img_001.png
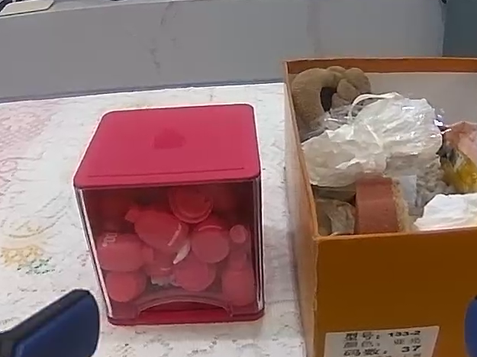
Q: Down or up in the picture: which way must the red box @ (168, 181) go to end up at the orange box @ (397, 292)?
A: down
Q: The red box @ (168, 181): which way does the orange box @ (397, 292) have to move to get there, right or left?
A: left
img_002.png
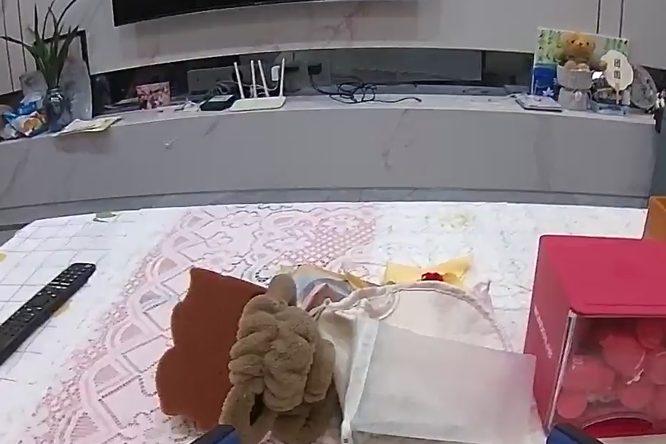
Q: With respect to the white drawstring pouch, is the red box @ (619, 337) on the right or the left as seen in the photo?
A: right
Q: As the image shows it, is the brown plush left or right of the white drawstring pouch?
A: left
